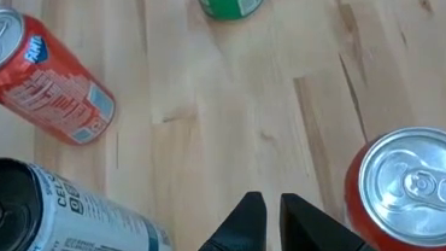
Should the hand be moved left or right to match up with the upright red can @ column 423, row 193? right
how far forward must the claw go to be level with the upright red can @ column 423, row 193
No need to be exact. about 2 inches
